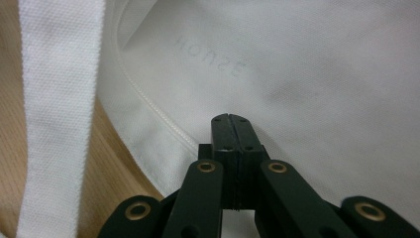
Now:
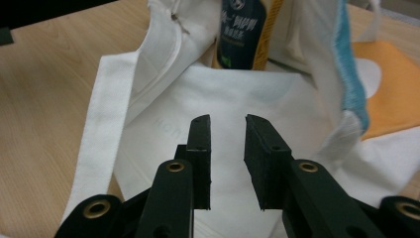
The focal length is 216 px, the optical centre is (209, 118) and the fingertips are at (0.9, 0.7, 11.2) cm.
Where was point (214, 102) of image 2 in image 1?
[269, 5]
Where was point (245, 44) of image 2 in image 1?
out of view
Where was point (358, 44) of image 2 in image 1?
out of view
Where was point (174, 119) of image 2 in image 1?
[205, 37]
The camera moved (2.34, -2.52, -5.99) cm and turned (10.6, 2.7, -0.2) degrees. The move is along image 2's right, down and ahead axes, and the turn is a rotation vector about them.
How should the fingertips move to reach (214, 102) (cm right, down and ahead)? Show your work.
Same point in image 1: (269, 5)
Lens distortion: small
With the camera's turn undone = (269, 5) rotated by (-10.6, -2.7, 0.2) degrees = (255, 53)
Disparity in y = 53 - 102 = -49 px
Pixels from centre = 53 - 118 = -65 px
Depth = (focal length · move down - pixels from centre · move ahead) / disparity = (216 · (-2.52) - (-65) · (-5.99)) / (-49) = (-544.32 - 389.35) / (-49) = -933.67 / (-49) = 19.1 cm
Right of the camera = (x - centre x) · depth / focal length = (214 - 209) · 19.1 / 216 = 0.4 cm
Down from the camera = (y - centre y) · depth / focal length = (102 - 118) · 19.1 / 216 = -1.4 cm
Offset = (right, down, depth) - fingertips = (0.4, -1.4, 19.1) - (0.9, 0.7, 11.2) = (-0.5, -2.1, 7.9) cm
Between the fingers? no
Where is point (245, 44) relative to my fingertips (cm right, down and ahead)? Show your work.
Same point in image 1: out of view, so can't triangulate
Estimated depth ≈ 19.5 cm
Right of the camera = (x - centre x) · depth / focal length = (245 - 209) · 19.5 / 216 = 3.2 cm
Down from the camera = (y - centre y) · depth / focal length = (44 - 118) · 19.5 / 216 = -6.7 cm
Offset = (right, down, depth) - fingertips = (3.2, -6.7, 19.5) - (0.9, 0.7, 11.2) = (2.3, -7.4, 8.3) cm
Between the fingers? no
